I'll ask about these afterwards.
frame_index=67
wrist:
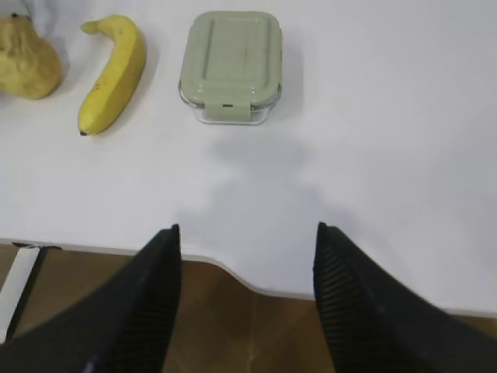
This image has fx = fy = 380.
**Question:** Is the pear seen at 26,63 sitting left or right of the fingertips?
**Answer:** Left.

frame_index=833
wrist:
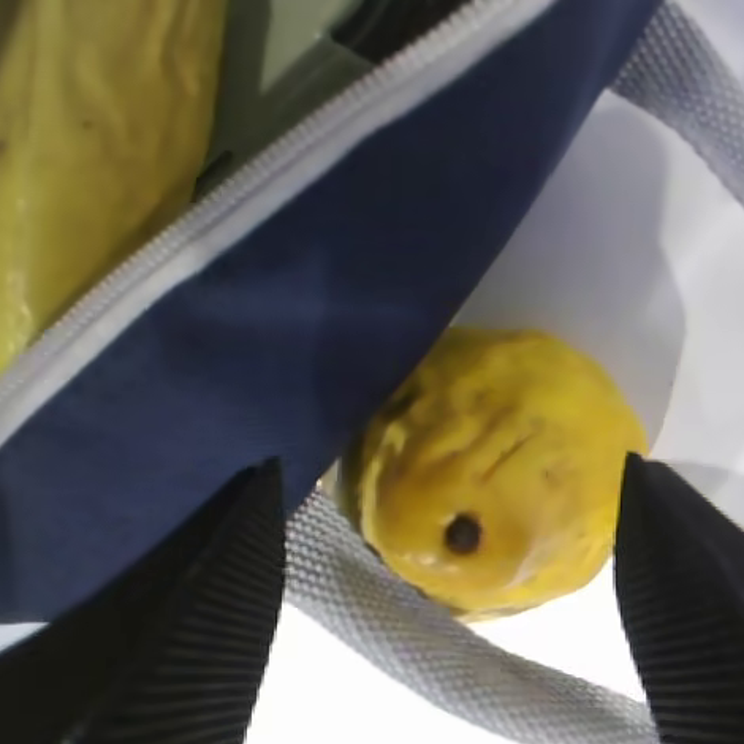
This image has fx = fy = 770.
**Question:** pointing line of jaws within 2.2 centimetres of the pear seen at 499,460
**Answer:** Yes.

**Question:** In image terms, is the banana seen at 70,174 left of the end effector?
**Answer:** Yes.

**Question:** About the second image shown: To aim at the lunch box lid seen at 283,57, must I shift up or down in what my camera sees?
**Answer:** Up.

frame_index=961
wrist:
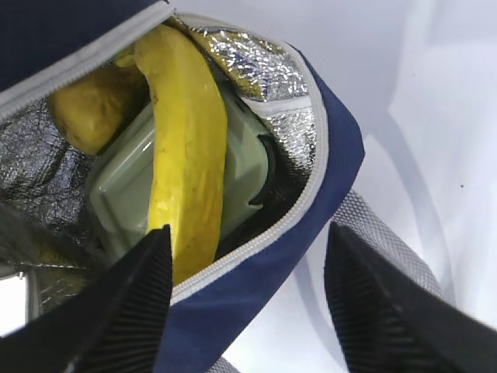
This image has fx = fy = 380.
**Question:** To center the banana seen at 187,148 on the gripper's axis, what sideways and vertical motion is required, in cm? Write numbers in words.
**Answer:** Left three centimetres, then up zero centimetres.

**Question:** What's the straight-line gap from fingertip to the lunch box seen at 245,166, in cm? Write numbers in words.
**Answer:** Eleven centimetres.

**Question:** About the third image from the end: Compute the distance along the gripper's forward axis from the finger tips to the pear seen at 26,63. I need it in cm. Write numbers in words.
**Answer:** Thirty-three centimetres.

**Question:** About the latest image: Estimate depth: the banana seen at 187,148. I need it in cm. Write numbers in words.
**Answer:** Twenty centimetres.

